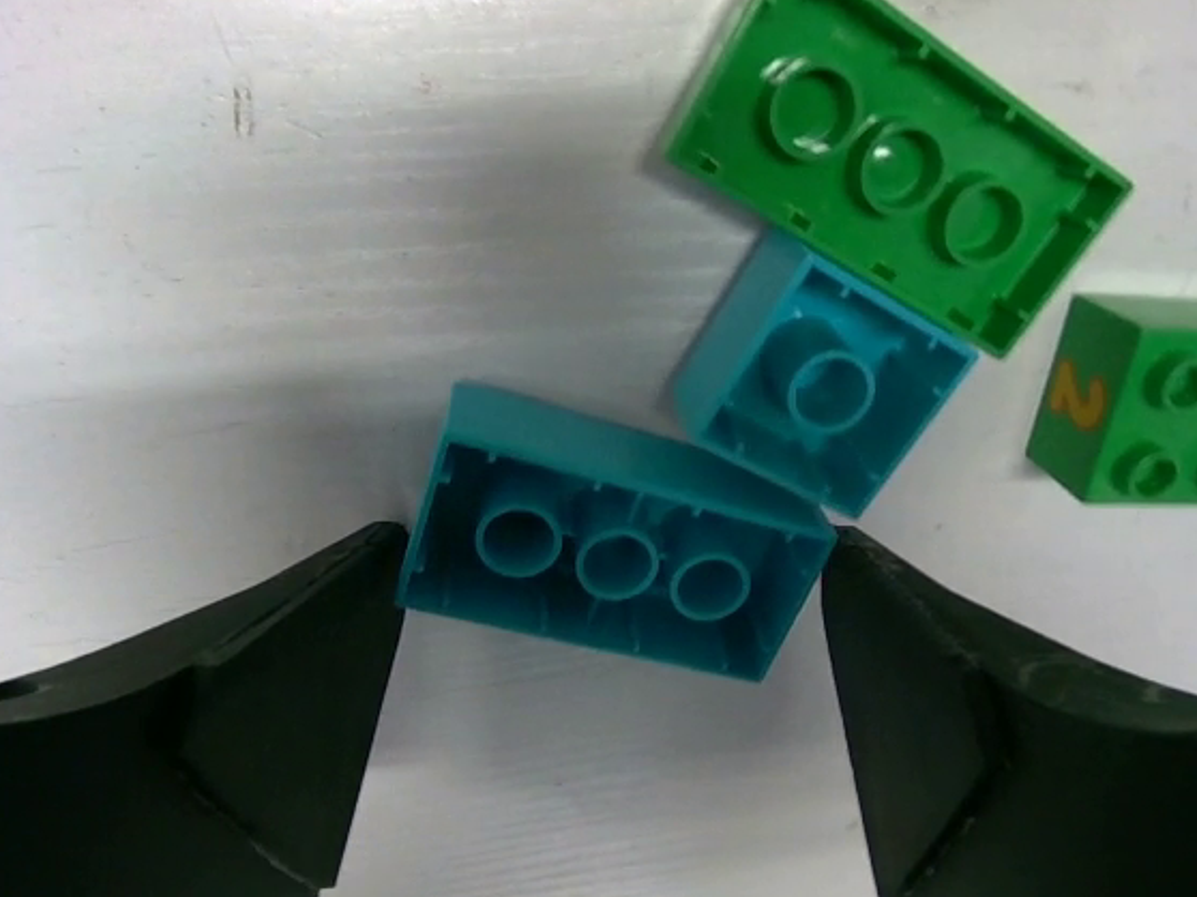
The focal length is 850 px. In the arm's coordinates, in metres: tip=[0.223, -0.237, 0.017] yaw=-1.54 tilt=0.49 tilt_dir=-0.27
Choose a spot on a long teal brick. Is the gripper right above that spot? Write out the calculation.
Long teal brick: pixel (614, 563)
Spot straight below the gripper: (609, 542)
Error right in the picture ≈ -0.001 m
Error up in the picture ≈ 0.004 m
Picture right, in the arm's axes = (cos(yaw), sin(yaw)) = (cos(-1.54), sin(-1.54)) = (0.031, -1.000)
Picture up, in the arm's axes = (-sin(yaw), cos(yaw)) = (1.000, 0.031)
Move = error right · picture right + error up · picture up = -0.001 · (0.031, -1.000) + 0.004 · (1.000, 0.031) = (0.004, 0.001) m
New position = tip + move = (0.223, -0.237) + (0.004, 0.001) = (0.227, -0.236) m
Distance to move = √(0.004² + 0.001²) = 0.004 m
Lined up (within 0.02 m)? 0.004 < 0.02, so yes
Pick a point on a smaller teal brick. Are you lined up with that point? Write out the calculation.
Smaller teal brick: pixel (824, 402)
Spot straight below the gripper: (609, 542)
Error right in the picture ≈ 0.032 m
Error up in the picture ≈ 0.030 m
Picture right, in the arm's axes = (cos(yaw), sin(yaw)) = (cos(-1.54), sin(-1.54)) = (0.031, -1.000)
Picture up, in the arm's axes = (-sin(yaw), cos(yaw)) = (1.000, 0.031)
Move = error right · picture right + error up · picture up = 0.032 · (0.031, -1.000) + 0.030 · (1.000, 0.031) = (0.031, -0.031) m
New position = tip + move = (0.223, -0.237) + (0.031, -0.031) = (0.254, -0.268) m
Distance to move = √(0.031² + (-0.031)²) = 0.044 m
Lined up (within 0.02 m)? 0.044 ≥ 0.02, so no
